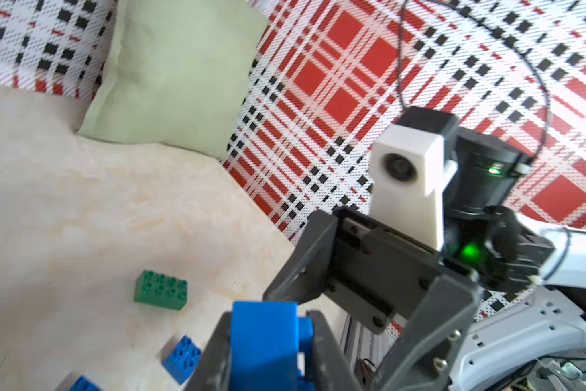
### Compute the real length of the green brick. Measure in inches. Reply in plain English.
Estimated 2.6 in.

